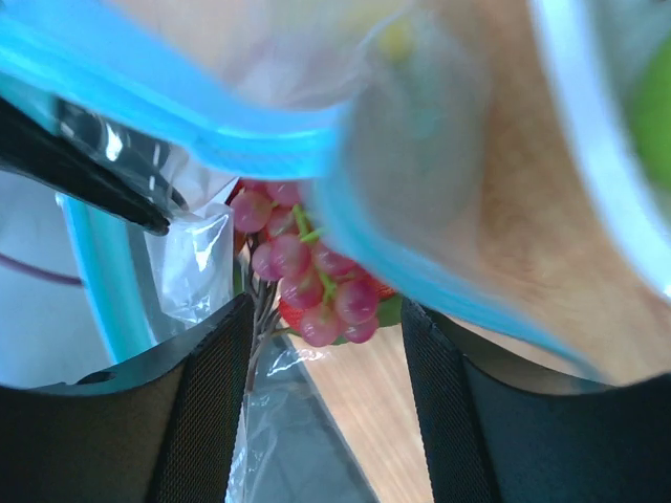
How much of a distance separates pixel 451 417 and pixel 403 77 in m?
0.18

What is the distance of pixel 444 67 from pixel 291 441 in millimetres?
275

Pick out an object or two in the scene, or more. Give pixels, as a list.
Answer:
- blurred teal strip (211,126)

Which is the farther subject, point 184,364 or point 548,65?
point 548,65

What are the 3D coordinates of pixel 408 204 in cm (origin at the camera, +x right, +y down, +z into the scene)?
(4.0, -2.3, 20.8)

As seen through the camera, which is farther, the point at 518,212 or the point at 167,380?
the point at 518,212

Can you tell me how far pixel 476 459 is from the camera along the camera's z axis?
0.07 meters

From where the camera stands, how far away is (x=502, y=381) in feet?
0.23

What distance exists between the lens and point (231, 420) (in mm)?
115

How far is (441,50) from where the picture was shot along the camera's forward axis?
0.726ft

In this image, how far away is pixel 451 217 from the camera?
0.732 feet

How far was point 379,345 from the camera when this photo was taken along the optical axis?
0.869 ft

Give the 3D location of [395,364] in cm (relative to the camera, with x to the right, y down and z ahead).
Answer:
(4.2, 7.4, 26.0)

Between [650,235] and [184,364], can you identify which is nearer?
[184,364]

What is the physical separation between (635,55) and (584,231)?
0.08 m

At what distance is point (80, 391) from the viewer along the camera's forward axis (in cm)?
6.1

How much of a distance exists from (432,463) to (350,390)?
175mm

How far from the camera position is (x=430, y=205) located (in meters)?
0.22
